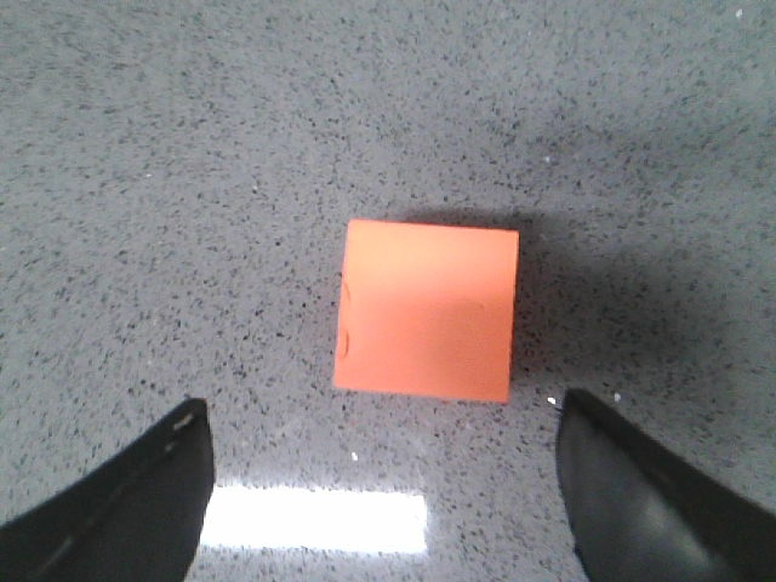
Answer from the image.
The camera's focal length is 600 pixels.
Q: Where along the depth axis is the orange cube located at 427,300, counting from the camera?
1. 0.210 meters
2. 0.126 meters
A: 1
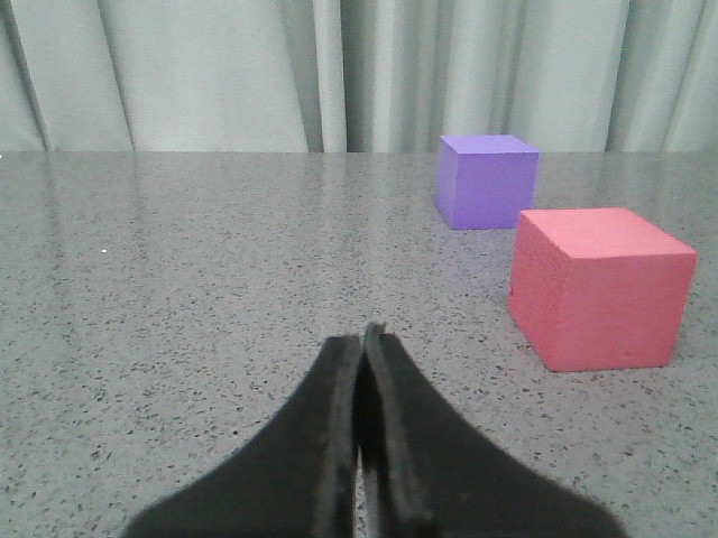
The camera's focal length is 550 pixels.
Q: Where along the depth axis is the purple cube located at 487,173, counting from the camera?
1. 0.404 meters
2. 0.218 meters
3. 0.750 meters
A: 1
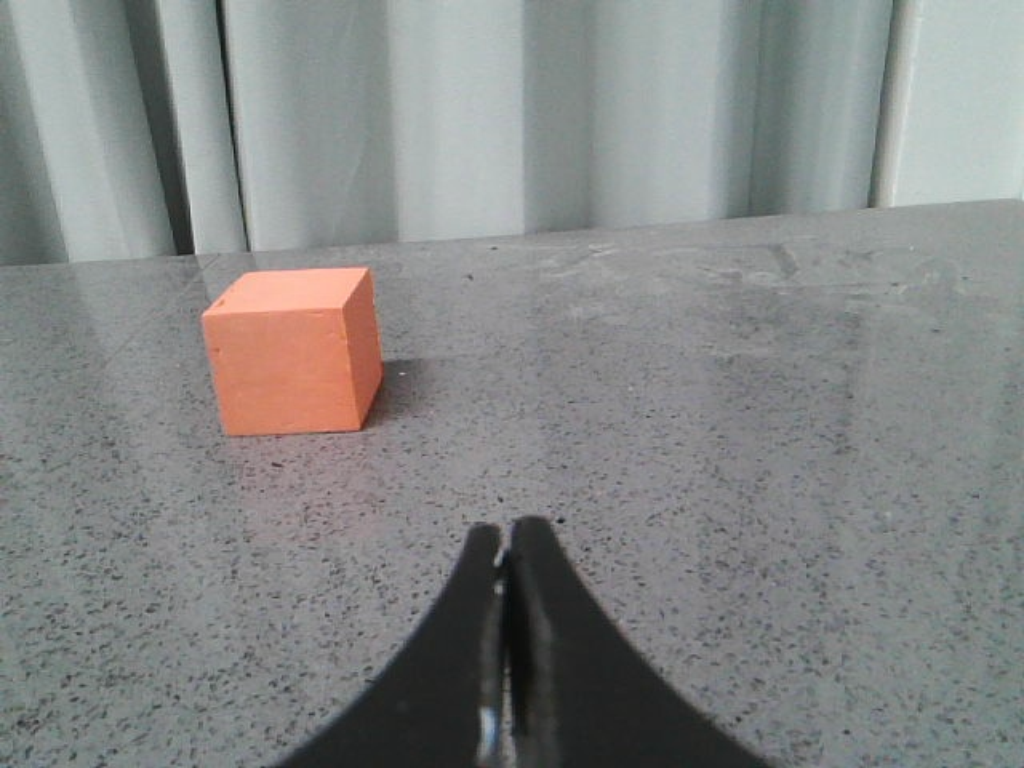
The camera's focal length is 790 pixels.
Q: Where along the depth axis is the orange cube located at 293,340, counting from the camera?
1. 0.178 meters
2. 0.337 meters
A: 2
